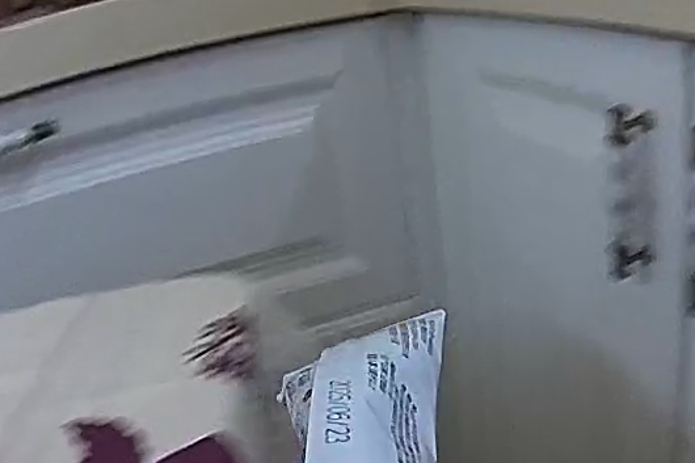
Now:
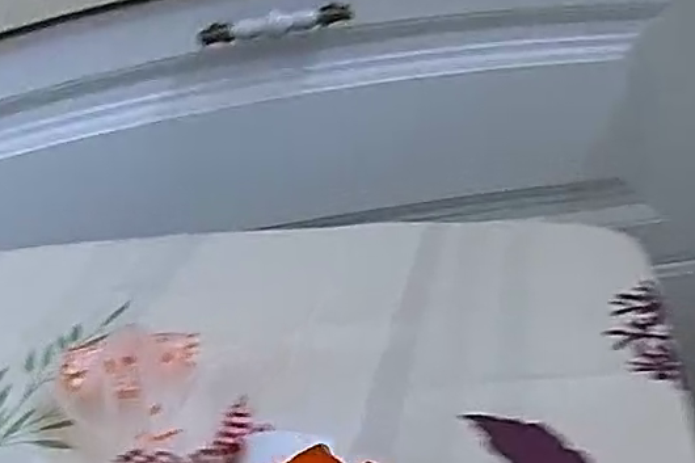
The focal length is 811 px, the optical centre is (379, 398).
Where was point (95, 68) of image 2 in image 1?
out of view
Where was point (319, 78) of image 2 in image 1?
[42, 187]
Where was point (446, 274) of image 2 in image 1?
[88, 329]
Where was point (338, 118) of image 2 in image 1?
[61, 220]
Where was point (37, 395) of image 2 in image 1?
out of view
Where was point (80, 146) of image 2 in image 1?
out of view
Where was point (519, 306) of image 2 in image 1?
[132, 342]
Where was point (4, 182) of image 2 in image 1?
out of view
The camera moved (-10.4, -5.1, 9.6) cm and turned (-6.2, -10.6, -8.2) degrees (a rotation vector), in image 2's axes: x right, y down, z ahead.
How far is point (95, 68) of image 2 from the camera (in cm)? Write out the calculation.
Same point in image 1: out of view, so can't triangulate
Estimated depth: about 59.0 cm
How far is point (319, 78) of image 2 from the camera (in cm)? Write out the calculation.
Same point in image 1: (42, 187)
Lens distortion: too large to triangulate
Estimated depth: about 62.8 cm
